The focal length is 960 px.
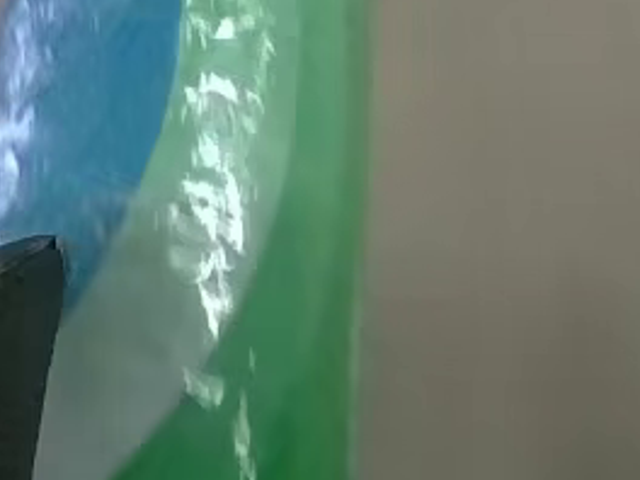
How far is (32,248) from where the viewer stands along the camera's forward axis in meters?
0.094

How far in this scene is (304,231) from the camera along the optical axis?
0.368 feet

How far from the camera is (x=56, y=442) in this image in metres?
0.098

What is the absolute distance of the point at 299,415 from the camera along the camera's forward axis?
10.6cm

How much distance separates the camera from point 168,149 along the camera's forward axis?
110 mm

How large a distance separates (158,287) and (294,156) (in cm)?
2.4

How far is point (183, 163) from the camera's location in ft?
0.359

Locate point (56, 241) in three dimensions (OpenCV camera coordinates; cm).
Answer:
(-3.0, 0.0, 10.7)

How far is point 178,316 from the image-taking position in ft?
0.335

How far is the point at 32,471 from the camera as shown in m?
0.097

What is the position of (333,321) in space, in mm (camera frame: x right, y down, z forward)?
(2, 10, 115)

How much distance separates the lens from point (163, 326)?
10.2 centimetres

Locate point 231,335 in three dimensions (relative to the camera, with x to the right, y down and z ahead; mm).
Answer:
(-10, 10, 103)
